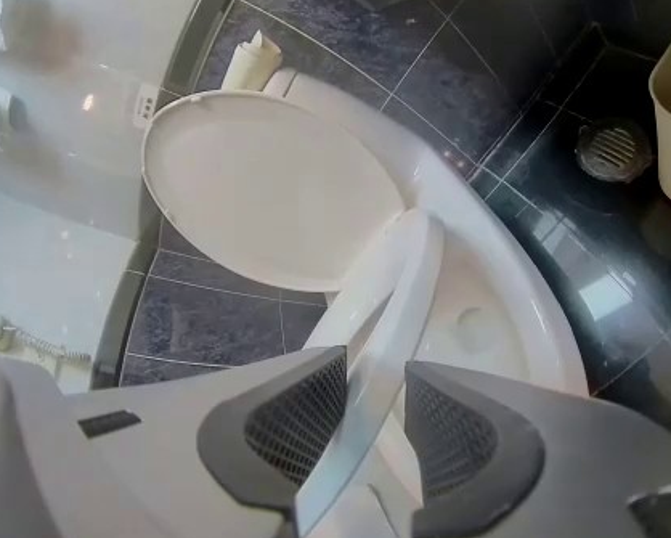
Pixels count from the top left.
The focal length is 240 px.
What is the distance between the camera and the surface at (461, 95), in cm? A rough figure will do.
48 centimetres
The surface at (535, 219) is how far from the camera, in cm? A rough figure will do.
51 centimetres
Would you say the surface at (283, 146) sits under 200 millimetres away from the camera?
no
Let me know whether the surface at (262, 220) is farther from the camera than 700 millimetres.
no
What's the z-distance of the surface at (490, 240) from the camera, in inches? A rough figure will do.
10 inches
